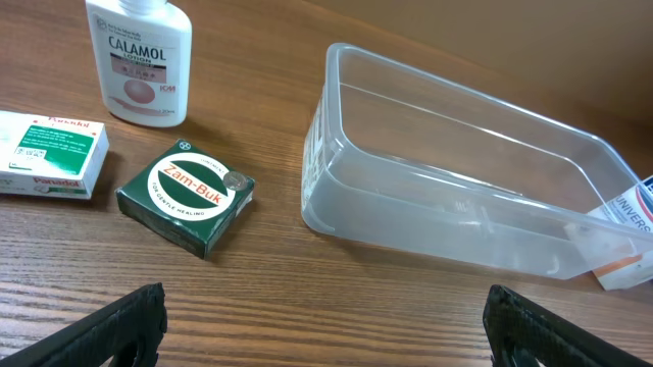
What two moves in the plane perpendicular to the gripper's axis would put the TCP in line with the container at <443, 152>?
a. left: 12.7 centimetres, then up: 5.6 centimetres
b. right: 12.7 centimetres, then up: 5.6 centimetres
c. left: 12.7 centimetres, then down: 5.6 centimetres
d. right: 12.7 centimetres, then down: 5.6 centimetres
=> d
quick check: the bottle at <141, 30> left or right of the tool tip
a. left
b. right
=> a
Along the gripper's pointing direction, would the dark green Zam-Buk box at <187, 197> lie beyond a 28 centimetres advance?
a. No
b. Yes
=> a
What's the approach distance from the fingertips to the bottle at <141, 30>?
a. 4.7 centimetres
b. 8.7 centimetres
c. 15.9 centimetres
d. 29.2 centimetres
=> c
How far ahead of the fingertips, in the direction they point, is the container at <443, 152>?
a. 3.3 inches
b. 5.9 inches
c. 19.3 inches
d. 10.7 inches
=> d
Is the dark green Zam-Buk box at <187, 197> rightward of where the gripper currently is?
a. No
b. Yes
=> a
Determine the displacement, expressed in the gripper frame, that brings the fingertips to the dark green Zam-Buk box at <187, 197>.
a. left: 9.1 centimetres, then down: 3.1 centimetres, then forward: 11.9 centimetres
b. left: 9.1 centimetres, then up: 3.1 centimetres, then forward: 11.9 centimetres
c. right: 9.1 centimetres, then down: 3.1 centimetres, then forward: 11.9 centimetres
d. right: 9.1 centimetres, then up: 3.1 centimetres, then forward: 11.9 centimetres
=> a
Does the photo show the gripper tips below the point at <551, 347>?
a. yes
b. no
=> b
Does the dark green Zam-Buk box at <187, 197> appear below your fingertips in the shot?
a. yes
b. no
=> b
